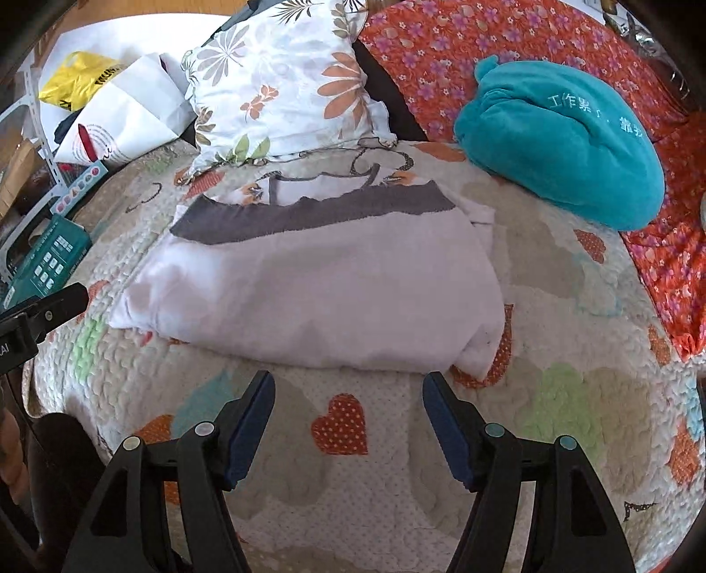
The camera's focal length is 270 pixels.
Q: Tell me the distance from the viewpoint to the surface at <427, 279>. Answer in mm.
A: around 207 mm
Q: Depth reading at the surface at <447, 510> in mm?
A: around 128 mm
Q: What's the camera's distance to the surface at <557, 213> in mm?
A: around 280 mm
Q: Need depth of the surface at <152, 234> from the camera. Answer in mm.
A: around 368 mm
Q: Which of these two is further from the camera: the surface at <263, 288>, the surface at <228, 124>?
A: the surface at <228, 124>
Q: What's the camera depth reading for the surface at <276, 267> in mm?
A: around 229 mm
